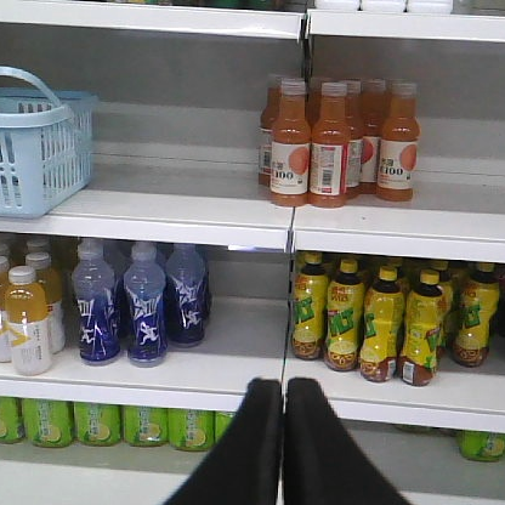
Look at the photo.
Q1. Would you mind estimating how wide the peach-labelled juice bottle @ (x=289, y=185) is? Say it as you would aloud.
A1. Fifty-eight millimetres

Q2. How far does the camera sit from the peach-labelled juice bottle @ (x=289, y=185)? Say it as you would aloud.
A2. Nine hundred eighty-four millimetres

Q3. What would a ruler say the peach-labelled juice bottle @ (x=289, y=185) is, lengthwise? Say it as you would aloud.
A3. One hundred ninety-eight millimetres

